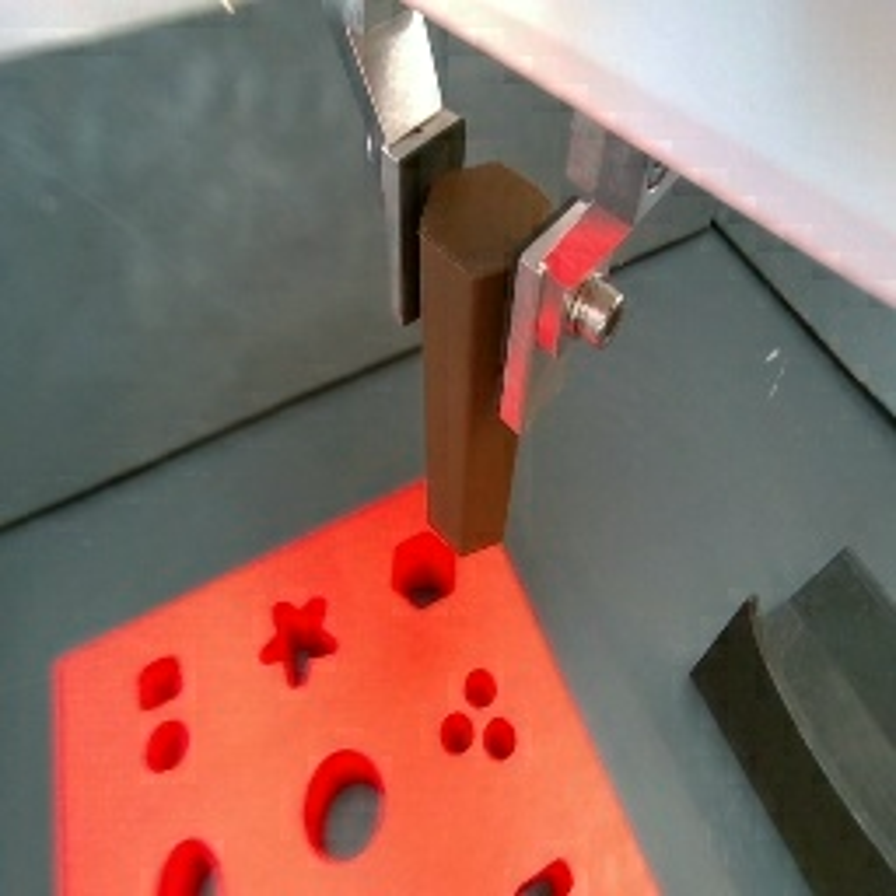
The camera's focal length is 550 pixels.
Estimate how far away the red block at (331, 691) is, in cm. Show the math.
Actual size ≈ 24.9 cm
Opposite edges: (57, 691), (565, 691)
Size in the image = 565 - 57 = 508 px
Distance = focal length * actual size / size in the image = 550 * 24.9 / 508 = 27.0 cm
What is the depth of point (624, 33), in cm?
6.8
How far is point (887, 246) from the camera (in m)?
0.059
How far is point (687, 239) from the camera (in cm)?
51.2
